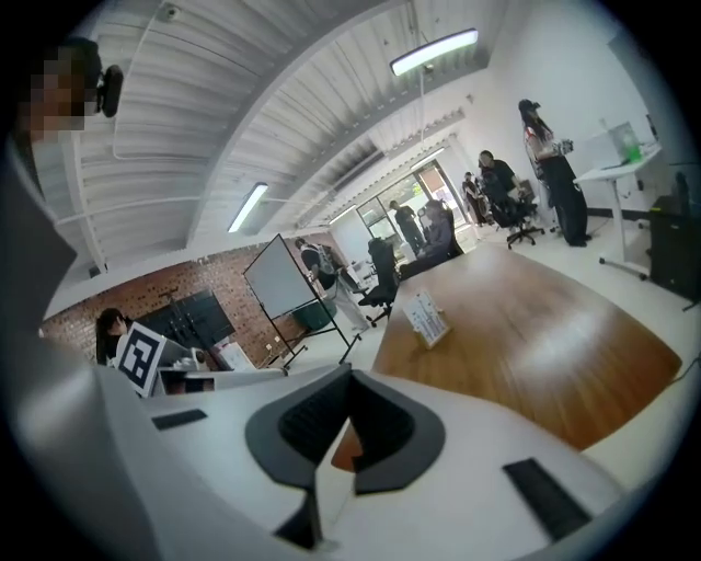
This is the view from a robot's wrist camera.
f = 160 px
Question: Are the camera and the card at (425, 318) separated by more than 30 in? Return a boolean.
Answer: false

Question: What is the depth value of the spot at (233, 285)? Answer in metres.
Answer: 2.910 m

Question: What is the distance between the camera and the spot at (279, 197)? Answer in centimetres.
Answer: 325.0 cm

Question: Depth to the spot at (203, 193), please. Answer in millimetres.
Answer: 1639 mm

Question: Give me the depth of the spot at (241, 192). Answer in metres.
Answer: 2.398 m

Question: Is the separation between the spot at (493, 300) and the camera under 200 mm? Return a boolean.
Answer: false

